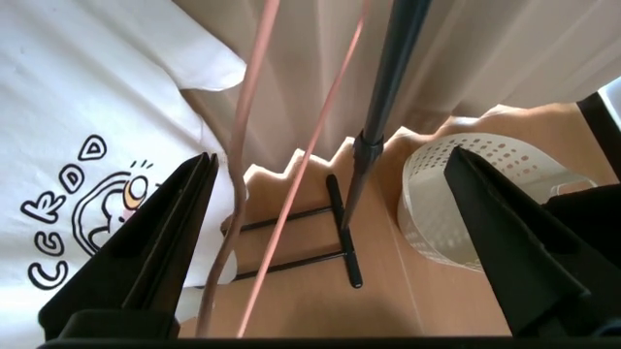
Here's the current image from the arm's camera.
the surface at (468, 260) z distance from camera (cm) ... 110.3
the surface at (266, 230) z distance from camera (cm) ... 117.5
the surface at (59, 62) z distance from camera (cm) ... 30.0
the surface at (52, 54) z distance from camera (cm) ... 29.2
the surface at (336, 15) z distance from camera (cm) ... 52.2
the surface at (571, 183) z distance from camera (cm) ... 84.5
